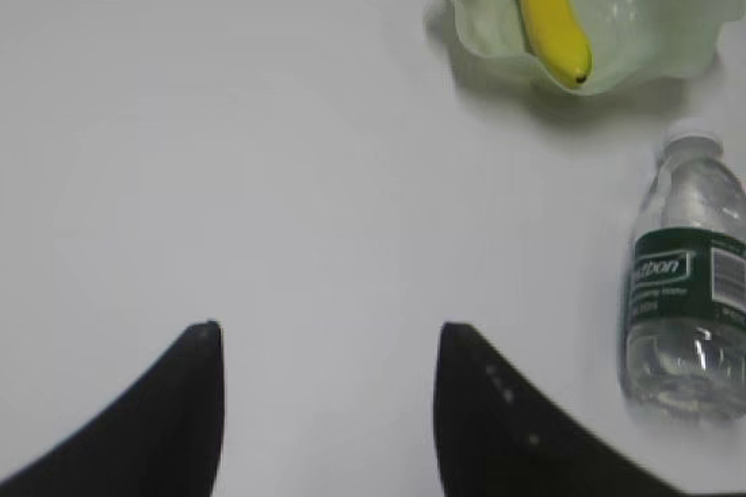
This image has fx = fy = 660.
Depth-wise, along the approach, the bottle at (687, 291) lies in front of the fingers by 0.19 m.
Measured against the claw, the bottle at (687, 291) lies right.
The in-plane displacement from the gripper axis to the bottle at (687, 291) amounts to 0.18 m to the right and 0.08 m down.
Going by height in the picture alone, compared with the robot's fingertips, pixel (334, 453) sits lower.
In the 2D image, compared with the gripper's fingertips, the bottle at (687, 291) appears higher.
